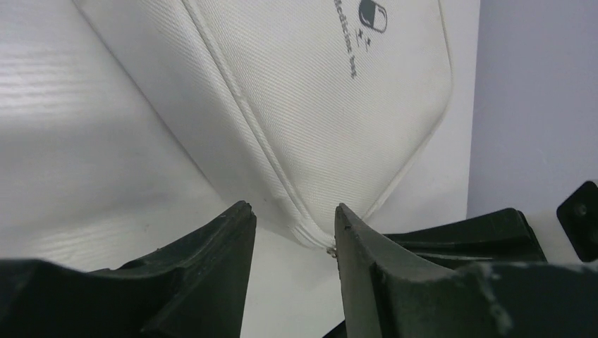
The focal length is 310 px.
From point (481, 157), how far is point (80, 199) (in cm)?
72.7

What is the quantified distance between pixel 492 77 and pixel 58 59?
0.72 meters

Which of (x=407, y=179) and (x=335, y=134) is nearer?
(x=335, y=134)

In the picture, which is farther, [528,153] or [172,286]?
[528,153]

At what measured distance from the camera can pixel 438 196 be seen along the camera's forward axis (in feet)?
1.85

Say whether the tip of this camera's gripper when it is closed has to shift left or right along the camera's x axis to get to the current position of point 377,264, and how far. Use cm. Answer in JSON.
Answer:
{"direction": "right", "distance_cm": 2.3}

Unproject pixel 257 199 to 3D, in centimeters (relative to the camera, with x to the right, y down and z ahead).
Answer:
(-3.0, 1.8, 20.5)

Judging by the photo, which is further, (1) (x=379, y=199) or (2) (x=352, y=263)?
(1) (x=379, y=199)

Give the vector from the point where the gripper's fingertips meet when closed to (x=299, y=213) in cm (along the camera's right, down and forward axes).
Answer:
(0.2, 0.9, 4.1)

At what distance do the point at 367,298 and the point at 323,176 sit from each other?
13.8 cm

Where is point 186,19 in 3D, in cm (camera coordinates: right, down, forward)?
(-5.2, -6.9, 13.6)

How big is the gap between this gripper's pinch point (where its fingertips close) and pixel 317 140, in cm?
5.8

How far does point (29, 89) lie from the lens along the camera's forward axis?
159 millimetres

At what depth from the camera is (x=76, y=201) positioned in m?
0.18

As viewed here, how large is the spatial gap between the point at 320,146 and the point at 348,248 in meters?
0.10

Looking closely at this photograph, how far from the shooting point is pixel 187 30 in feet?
0.45

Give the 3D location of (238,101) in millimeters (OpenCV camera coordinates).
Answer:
(-33, -36, 155)

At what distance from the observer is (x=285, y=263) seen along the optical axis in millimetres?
308

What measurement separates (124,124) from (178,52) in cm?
7.6

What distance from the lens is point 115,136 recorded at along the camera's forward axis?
0.19 metres

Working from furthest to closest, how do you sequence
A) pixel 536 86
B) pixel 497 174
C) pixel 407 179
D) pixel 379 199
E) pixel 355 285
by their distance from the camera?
pixel 497 174 → pixel 536 86 → pixel 407 179 → pixel 379 199 → pixel 355 285

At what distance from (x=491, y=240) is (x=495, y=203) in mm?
550

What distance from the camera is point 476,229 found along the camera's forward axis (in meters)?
0.22

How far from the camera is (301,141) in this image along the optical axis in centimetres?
18.3

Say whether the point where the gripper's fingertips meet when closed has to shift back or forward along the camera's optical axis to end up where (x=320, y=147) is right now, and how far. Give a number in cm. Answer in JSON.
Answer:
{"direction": "forward", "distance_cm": 4.4}

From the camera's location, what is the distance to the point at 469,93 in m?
0.61

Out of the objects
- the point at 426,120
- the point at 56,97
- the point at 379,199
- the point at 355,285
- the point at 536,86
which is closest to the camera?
the point at 355,285
